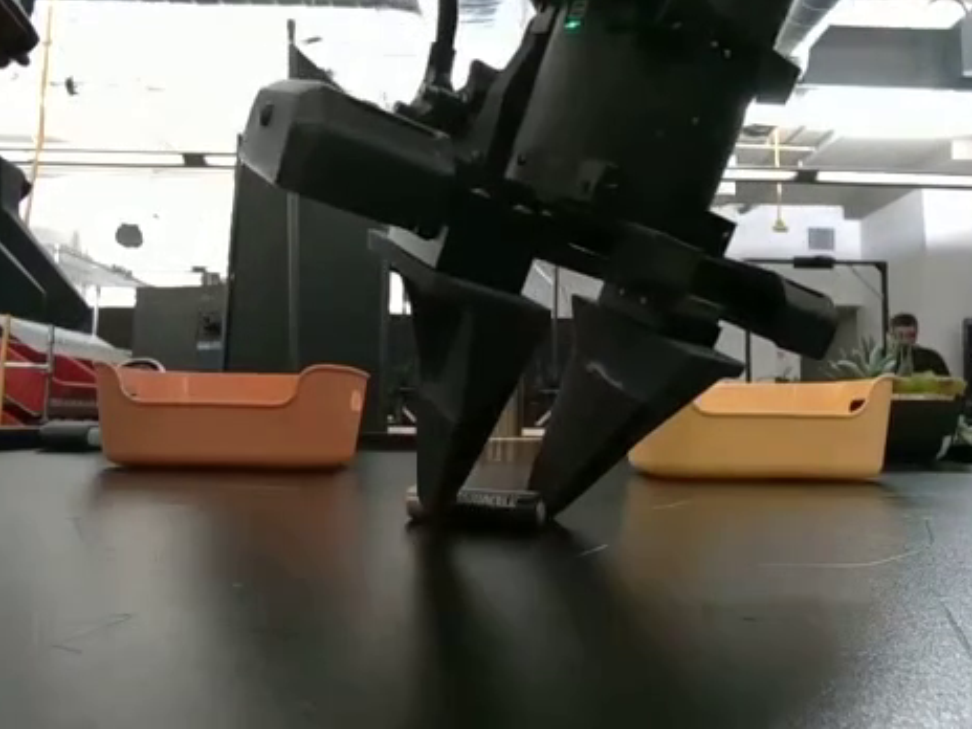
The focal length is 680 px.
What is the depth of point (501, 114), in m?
0.19
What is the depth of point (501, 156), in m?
0.19
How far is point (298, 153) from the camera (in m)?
0.12
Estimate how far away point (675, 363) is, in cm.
19.5
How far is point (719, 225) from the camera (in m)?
0.18
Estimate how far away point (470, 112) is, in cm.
20.6
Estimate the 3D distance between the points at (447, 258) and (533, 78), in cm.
7.5
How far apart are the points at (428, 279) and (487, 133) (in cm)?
6.5
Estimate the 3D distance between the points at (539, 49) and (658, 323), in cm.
8.7
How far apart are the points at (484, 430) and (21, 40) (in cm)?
25.2
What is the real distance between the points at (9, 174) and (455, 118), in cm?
20.7
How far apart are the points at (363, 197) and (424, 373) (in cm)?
7.2
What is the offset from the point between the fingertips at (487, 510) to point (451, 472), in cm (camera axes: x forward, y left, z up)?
-2.7, 0.9, 1.6
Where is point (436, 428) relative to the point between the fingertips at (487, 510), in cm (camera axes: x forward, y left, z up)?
-2.7, 1.3, 2.8
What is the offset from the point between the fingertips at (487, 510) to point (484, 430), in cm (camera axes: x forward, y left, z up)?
-3.4, 0.0, 2.9
